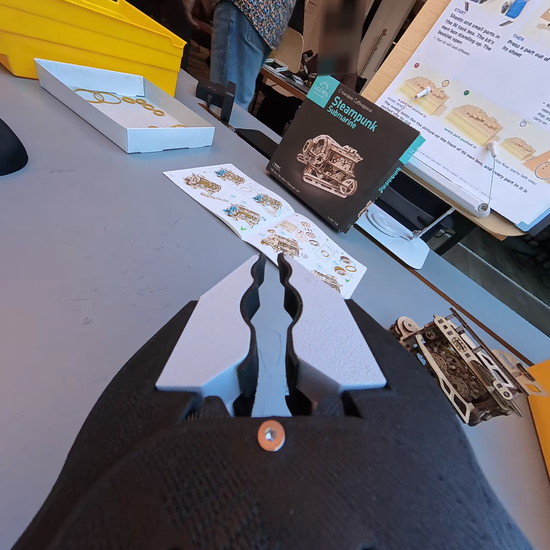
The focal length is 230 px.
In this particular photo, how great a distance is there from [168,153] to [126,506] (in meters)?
0.419

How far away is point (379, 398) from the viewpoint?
0.061 meters

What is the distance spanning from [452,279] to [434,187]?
0.712 feet

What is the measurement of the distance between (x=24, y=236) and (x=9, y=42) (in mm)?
332

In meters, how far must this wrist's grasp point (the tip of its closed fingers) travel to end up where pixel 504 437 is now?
0.335

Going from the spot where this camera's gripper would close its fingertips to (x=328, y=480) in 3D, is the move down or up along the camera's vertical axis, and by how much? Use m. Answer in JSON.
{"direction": "down", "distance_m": 0.052}

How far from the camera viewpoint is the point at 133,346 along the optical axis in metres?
0.169

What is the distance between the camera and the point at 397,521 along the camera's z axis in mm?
39

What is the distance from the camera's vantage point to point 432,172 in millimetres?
351

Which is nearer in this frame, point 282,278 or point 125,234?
point 282,278

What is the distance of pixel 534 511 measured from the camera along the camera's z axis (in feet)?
0.690

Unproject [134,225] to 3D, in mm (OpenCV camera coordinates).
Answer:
(-148, -52, 243)

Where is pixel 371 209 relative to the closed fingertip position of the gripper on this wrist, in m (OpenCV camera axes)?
(0.226, -0.139, 0.385)

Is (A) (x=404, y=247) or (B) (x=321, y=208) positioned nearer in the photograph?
(B) (x=321, y=208)

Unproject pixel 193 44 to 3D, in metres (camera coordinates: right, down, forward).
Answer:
(-1.455, -4.100, 4.105)

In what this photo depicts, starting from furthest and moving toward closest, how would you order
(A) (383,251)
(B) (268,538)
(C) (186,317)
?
1. (A) (383,251)
2. (C) (186,317)
3. (B) (268,538)

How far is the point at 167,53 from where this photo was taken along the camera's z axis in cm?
44.4

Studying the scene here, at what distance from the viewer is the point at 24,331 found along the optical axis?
15.0 cm

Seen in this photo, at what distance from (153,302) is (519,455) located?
0.404 meters

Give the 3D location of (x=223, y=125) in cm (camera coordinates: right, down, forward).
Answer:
(-12.0, -34.8, 53.7)

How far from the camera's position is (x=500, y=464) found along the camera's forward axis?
0.229 meters

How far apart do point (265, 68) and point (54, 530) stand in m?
2.267

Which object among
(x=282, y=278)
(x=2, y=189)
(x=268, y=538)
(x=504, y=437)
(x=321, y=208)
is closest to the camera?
(x=268, y=538)

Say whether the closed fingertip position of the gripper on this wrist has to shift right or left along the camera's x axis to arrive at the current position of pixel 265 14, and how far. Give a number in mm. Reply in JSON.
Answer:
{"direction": "left", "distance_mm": 37}

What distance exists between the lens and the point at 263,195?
382 mm

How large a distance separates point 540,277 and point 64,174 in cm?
564.8

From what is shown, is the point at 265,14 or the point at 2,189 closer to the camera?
the point at 2,189
